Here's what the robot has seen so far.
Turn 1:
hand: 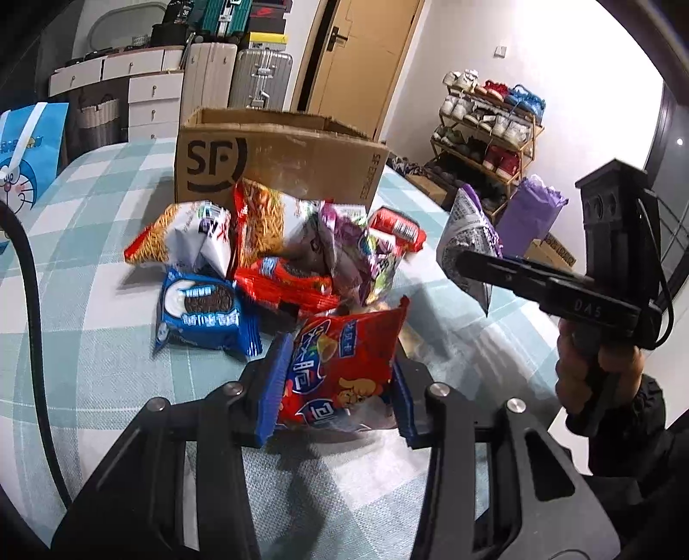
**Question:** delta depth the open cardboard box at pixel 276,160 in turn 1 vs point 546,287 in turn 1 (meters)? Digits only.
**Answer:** 0.133

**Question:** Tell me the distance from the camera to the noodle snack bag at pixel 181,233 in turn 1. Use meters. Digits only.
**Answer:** 0.210

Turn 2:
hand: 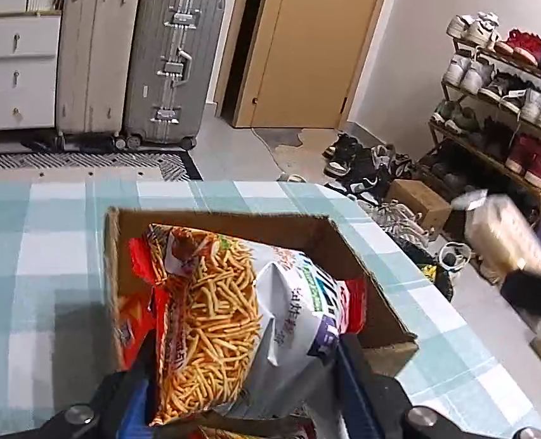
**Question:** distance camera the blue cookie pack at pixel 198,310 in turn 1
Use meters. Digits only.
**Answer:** 0.186

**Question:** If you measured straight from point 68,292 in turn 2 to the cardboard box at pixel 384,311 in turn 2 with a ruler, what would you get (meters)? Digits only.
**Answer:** 0.362

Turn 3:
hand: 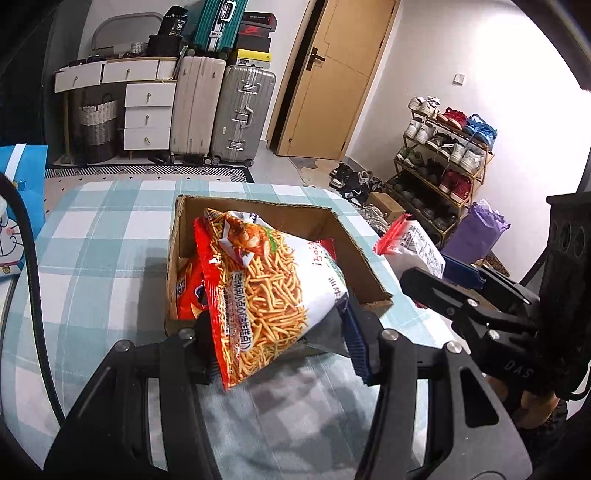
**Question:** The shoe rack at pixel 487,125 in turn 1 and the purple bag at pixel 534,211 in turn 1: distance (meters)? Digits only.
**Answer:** 0.723

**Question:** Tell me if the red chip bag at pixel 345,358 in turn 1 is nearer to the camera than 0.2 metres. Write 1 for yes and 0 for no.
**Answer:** 1

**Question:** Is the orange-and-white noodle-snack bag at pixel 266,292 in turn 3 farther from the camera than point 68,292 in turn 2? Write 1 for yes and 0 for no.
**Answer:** 0

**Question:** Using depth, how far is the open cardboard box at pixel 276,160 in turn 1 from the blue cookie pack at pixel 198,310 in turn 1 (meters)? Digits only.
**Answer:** 0.178

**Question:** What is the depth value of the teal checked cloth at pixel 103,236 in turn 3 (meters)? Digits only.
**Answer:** 0.364

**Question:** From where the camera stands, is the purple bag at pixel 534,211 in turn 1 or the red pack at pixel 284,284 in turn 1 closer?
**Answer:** red pack

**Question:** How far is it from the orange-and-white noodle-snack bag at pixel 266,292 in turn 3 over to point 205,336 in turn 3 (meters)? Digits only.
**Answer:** 0.031

